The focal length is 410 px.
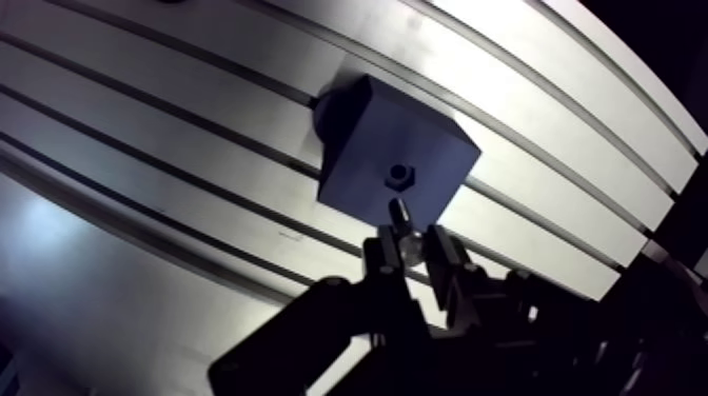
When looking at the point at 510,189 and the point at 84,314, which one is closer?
the point at 510,189

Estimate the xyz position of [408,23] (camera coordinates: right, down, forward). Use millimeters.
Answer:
(48, -124, 260)

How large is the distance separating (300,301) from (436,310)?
28.7cm

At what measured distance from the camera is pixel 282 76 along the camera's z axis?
0.279 meters

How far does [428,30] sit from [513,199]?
16.1 centimetres

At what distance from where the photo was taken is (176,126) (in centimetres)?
29.8

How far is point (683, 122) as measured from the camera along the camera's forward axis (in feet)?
0.907

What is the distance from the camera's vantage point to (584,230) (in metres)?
0.332

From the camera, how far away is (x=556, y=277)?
35.7 centimetres

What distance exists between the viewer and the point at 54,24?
254 millimetres

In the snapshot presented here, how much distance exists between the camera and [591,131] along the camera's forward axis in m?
0.289

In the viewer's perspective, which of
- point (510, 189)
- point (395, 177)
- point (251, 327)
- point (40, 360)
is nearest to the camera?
point (395, 177)

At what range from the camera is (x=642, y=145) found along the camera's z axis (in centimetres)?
29.1

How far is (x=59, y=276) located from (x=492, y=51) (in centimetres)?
47.0

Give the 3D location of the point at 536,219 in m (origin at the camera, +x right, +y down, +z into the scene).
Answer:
(0.179, 0.016, 0.335)

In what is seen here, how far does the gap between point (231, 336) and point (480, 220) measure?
264 mm

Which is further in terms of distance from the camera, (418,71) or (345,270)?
(345,270)

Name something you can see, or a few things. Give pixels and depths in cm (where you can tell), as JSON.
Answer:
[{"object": "block", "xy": [364, 149], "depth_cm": 23.0}, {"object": "bolt", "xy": [400, 223]}]
